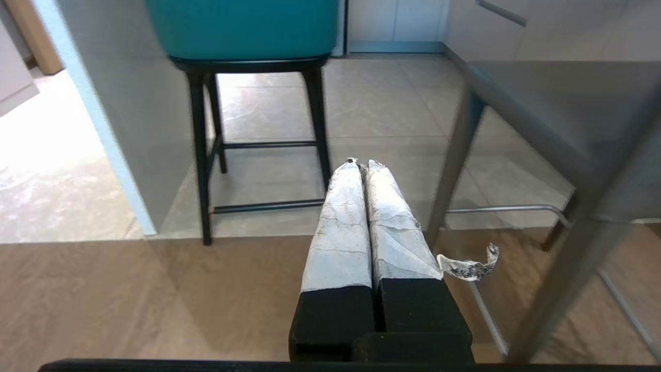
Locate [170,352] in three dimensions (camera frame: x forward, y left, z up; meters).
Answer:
(0.759, 0.371, -0.369)

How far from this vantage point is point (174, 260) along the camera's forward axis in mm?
957

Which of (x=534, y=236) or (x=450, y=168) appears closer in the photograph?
(x=450, y=168)

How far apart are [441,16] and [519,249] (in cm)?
187.2

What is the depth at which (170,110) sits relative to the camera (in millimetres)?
1135

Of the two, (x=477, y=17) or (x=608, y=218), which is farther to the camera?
(x=477, y=17)

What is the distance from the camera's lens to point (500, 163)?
1.374 metres

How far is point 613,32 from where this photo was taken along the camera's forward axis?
3.470 ft

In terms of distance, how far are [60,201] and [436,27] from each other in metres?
2.353

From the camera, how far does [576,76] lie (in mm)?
590

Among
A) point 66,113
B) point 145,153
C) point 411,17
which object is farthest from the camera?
point 411,17

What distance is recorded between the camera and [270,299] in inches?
34.24

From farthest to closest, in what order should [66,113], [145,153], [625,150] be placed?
[66,113], [145,153], [625,150]

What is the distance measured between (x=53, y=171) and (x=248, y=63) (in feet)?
3.548

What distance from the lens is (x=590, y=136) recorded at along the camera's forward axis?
1.370ft

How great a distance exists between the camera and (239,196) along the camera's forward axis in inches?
46.38

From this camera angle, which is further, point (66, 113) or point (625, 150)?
point (66, 113)

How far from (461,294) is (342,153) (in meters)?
0.744

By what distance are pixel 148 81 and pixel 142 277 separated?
567 millimetres

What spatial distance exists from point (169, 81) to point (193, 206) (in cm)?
43.0

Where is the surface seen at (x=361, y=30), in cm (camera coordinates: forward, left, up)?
(232.4, -19.8, 111.5)

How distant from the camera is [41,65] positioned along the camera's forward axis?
200.2 cm

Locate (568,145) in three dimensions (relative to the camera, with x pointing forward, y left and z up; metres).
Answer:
(0.411, -0.291, 0.056)
